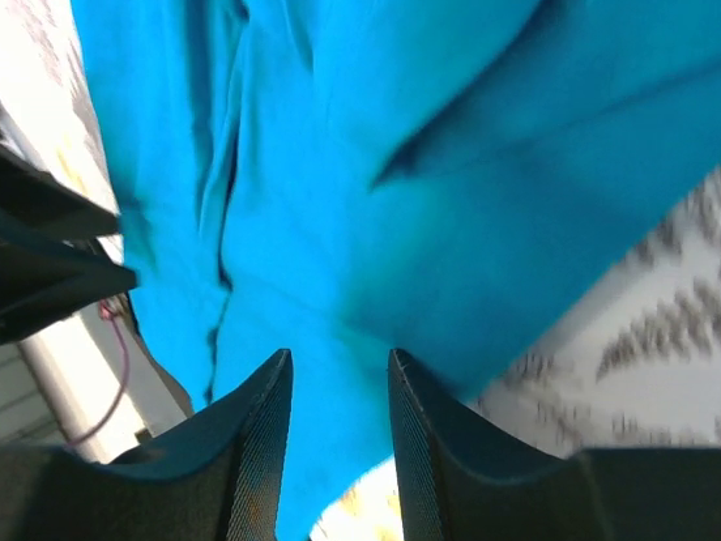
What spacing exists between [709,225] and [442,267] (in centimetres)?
5.4

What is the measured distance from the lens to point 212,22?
0.475ft

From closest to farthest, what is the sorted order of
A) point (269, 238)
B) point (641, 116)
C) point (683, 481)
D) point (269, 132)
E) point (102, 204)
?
point (683, 481)
point (641, 116)
point (269, 132)
point (269, 238)
point (102, 204)

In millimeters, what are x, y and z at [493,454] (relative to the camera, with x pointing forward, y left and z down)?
(74, -19, 27)

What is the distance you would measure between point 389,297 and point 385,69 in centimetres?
6.0

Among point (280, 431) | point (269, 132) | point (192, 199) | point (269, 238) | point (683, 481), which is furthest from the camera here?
point (192, 199)

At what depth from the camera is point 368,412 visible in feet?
0.572

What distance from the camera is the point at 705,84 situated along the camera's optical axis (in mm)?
69

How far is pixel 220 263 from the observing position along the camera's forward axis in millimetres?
213

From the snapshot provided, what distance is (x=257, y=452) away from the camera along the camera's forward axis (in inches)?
3.49

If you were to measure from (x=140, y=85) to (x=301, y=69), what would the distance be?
0.099 metres

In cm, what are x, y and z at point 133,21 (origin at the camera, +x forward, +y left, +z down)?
(17.6, 7.8, -8.6)

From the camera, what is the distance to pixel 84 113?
31.1 centimetres

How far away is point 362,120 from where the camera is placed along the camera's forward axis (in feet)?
0.340

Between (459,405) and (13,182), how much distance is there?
28.0cm

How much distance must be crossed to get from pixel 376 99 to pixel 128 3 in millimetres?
127

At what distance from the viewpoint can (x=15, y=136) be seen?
58.9 centimetres

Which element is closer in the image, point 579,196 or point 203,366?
point 579,196

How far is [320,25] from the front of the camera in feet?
0.363

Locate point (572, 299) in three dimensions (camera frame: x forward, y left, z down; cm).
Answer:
(9.9, -4.0, 0.6)

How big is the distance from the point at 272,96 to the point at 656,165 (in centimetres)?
9.5

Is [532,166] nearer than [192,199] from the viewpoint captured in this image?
Yes

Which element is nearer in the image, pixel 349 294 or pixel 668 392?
pixel 668 392
